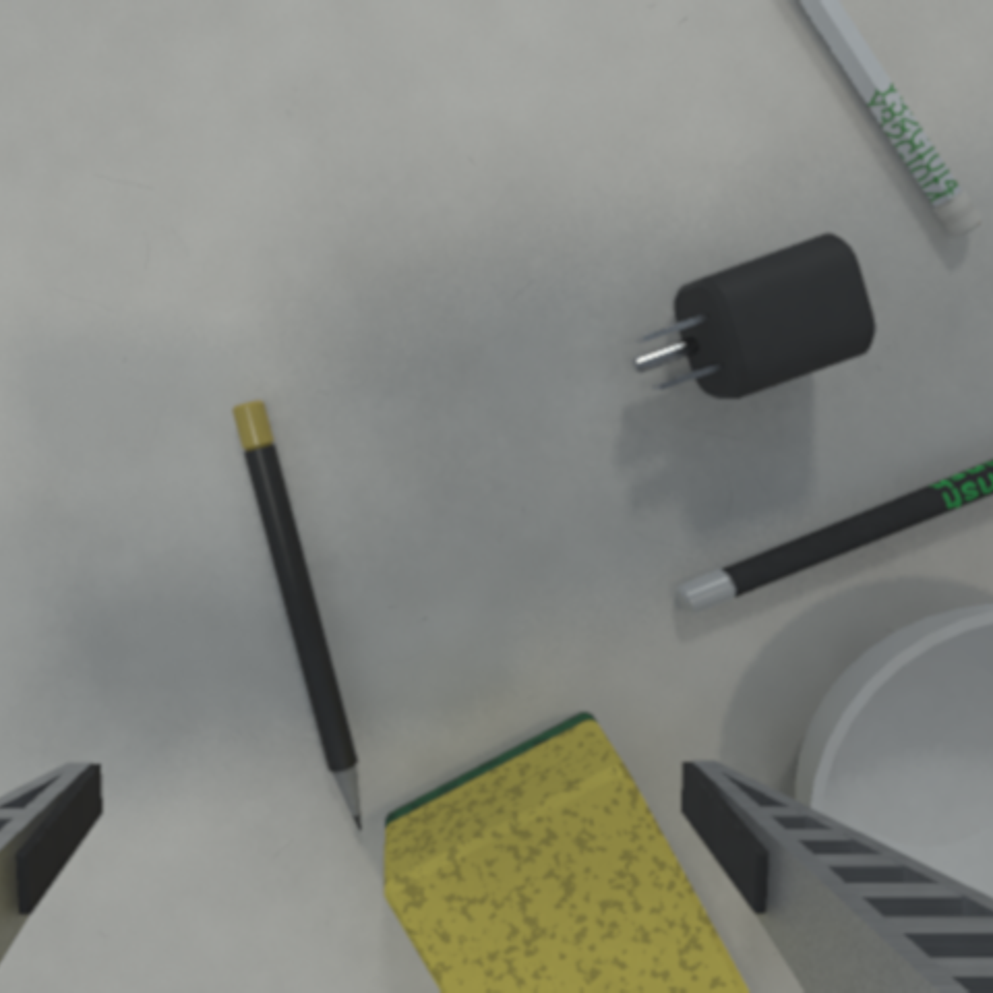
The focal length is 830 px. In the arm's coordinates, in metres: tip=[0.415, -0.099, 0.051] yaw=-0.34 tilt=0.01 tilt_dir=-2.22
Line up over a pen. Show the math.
Pen: pixel (298, 598)
Where the gripper would land: (391, 626)
Error right in the picture ≈ -0.026 m
Error up in the picture ≈ 0.010 m
Picture right, in the arm's axes = (cos(yaw), sin(yaw)) = (cos(-0.34), sin(-0.34)) = (0.943, -0.333)
Picture up, in the arm's axes = (-sin(yaw), cos(yaw)) = (0.333, 0.943)
Move = error right * picture right + error up * picture up = -0.026 * (0.943, -0.333) + 0.010 * (0.333, 0.943) = (-0.021, 0.018) m
Goal = tip + move = (0.415, -0.099) + (-0.021, 0.018) = (0.394, -0.081) m
Distance to move = sqrt((-0.021)^2 + 0.018^2) = 0.028 m
Lined up already (within 0.02 m)? 0.028 >= 0.02, so no
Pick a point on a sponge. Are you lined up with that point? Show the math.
Sponge: pixel (549, 878)
Where the gripper would land: (391, 626)
Error right in the picture ≈ 0.040 m
Error up in the picture ≈ -0.054 m
Picture right, in the arm's axes = (cos(yaw), sin(yaw)) = (cos(-0.34), sin(-0.34)) = (0.943, -0.333)
Picture up, in the arm's axes = (-sin(yaw), cos(yaw)) = (0.333, 0.943)
Move = error right * picture right + error up * picture up = 0.040 * (0.943, -0.333) + (-0.054) * (0.333, 0.943) = (0.020, -0.064) m
Goal = tip + move = (0.415, -0.099) + (0.020, -0.064) = (0.435, -0.163) m
Distance to move = sqrt(0.020^2 + (-0.064)^2) = 0.067 m
Lined up (within 0.02 m)? 0.067 >= 0.02, so no
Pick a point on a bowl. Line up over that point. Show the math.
Bowl: pixel (946, 749)
Where the gripper would land: (391, 626)
Error right in the picture ≈ 0.161 m
Error up in the picture ≈ -0.035 m
Picture right, in the arm's axes = (cos(yaw), sin(yaw)) = (cos(-0.34), sin(-0.34)) = (0.943, -0.333)
Picture up, in the arm's axes = (-sin(yaw), cos(yaw)) = (0.333, 0.943)
Move = error right * picture right + error up * picture up = 0.161 * (0.943, -0.333) + (-0.035) * (0.333, 0.943) = (0.140, -0.087) m
Goal = tip + move = (0.415, -0.099) + (0.140, -0.087) = (0.555, -0.186) m
Distance to move = sqrt(0.140^2 + (-0.087)^2) = 0.165 m
Lined up already (within 0.02 m)? 0.165 >= 0.02, so no
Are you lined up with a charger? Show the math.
Charger: pixel (768, 319)
Where the gripper would land: (391, 626)
Error right in the picture ≈ 0.090 m
Error up in the picture ≈ 0.085 m
Picture right, in the arm's axes = (cos(yaw), sin(yaw)) = (cos(-0.34), sin(-0.34)) = (0.943, -0.333)
Picture up, in the arm's axes = (-sin(yaw), cos(yaw)) = (0.333, 0.943)
Move = error right * picture right + error up * picture up = 0.090 * (0.943, -0.333) + 0.085 * (0.333, 0.943) = (0.113, 0.050) m
Goal = tip + move = (0.415, -0.099) + (0.113, 0.050) = (0.528, -0.049) m
Distance to move = sqrt(0.113^2 + 0.050^2) = 0.124 m
Lined up (within 0.02 m)? 0.124 >= 0.02, so no
